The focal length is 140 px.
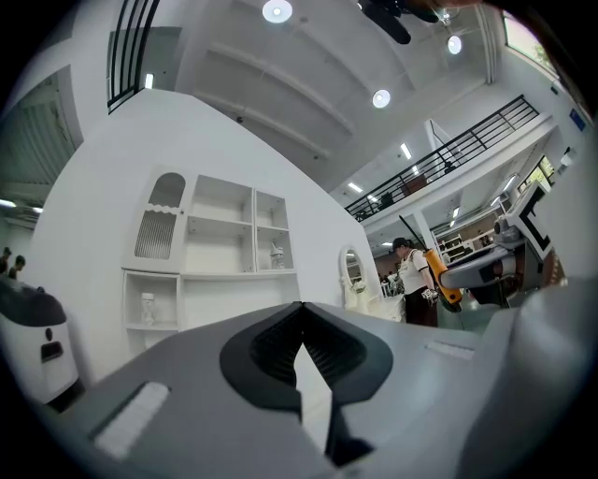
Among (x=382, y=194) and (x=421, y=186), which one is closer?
(x=421, y=186)

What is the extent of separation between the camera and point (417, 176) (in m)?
3.379

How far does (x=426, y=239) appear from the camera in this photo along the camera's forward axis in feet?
9.614

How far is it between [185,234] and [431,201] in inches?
186.20

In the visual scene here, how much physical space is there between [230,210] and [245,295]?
2.157 ft

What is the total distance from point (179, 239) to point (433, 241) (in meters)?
4.512

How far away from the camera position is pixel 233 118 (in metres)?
2.993

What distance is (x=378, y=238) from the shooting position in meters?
5.604

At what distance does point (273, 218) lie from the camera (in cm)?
125.0

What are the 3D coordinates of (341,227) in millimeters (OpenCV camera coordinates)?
(585, -153, 1994)

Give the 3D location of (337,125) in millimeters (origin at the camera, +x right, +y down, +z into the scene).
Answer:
(1248, -3842, 3984)

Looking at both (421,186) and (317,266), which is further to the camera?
(421,186)

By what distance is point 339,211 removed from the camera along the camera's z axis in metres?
2.170

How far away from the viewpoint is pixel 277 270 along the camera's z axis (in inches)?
33.45

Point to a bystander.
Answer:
(409, 272)

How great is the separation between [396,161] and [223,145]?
6.599 m

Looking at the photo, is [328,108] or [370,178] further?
[370,178]

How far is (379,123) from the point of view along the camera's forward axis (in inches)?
147.27
